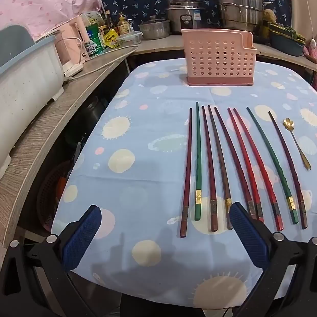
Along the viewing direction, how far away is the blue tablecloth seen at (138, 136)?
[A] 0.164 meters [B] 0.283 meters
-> B
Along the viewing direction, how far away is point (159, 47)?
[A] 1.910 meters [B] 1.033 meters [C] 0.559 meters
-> C
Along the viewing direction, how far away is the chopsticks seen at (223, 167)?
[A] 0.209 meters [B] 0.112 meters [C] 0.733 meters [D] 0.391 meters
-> A
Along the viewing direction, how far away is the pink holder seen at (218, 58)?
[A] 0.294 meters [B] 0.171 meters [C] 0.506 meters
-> A
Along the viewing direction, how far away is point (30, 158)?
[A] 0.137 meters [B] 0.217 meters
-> B
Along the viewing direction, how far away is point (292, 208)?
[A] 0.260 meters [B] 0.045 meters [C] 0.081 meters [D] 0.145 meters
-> D
